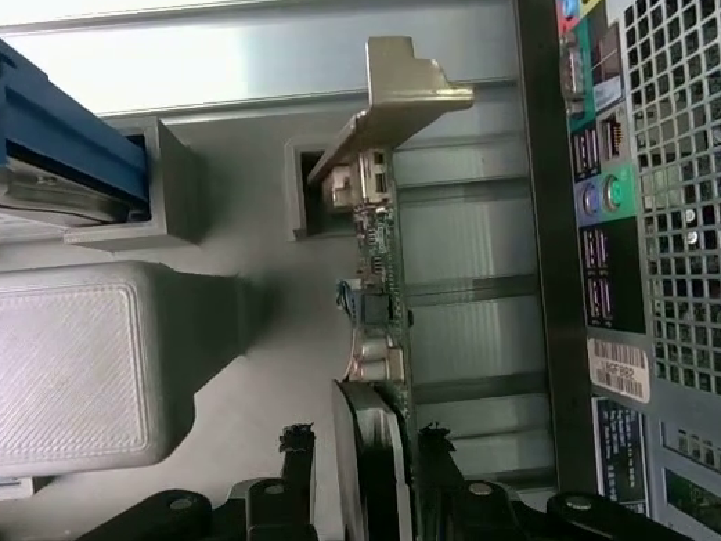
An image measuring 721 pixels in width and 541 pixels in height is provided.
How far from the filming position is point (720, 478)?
155 mm

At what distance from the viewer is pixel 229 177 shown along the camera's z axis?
0.209 m

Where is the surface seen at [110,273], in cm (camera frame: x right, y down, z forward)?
(-3.4, 0.0, 7.1)

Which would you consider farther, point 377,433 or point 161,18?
point 161,18

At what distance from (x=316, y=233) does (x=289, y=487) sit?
0.112 metres

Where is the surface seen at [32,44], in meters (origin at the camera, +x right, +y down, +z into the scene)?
(-0.129, -0.089, 0.209)

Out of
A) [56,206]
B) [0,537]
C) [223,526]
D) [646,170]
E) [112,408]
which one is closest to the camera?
[112,408]

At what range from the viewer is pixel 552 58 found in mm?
206

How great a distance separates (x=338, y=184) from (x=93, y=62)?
125mm

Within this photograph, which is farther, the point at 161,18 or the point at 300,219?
the point at 161,18

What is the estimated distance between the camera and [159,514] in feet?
0.301

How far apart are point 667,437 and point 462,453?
72 millimetres

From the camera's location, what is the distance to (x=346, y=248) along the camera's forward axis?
0.692 feet

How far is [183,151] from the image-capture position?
0.634 feet

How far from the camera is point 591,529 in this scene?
92mm

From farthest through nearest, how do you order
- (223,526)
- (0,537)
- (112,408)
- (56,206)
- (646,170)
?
(0,537) > (646,170) > (56,206) > (223,526) > (112,408)

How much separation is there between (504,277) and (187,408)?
0.160 meters

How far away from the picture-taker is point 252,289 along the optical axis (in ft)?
0.683

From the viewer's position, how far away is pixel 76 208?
143mm

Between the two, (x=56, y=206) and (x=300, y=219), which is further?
(x=300, y=219)

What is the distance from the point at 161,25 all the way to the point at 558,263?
7.02 inches

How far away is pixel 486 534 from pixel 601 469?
0.142 metres

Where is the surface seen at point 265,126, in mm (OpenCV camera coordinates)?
(-37, -56, 210)
